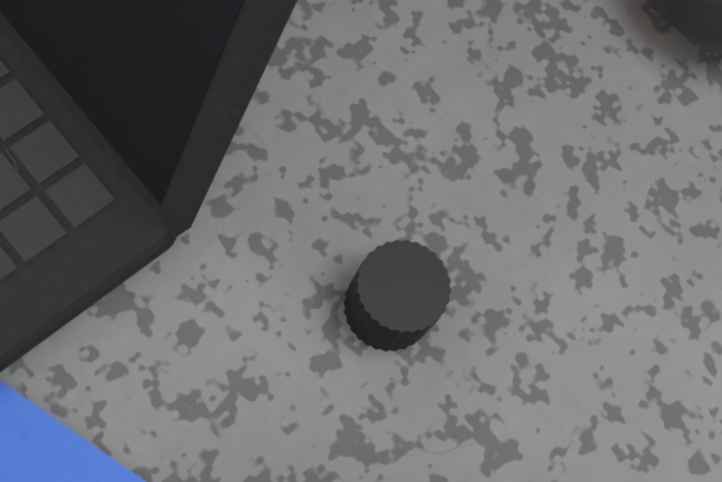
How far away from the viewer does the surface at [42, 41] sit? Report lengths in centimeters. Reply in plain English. The surface at [42, 41] sits about 37.7 cm away.
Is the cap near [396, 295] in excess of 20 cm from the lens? yes
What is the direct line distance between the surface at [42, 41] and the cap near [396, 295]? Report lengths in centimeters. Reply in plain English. approx 14.1 cm
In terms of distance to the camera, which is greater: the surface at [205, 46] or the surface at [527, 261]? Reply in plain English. The surface at [527, 261] is deeper.
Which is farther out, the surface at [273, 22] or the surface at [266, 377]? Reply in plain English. That's the surface at [266, 377].
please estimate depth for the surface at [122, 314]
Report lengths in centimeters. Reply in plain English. That's 38.7 cm.
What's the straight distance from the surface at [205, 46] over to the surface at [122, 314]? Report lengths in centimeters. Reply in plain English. roughly 11.6 cm
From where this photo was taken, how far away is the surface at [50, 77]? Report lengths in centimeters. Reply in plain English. The depth is 38.8 cm.
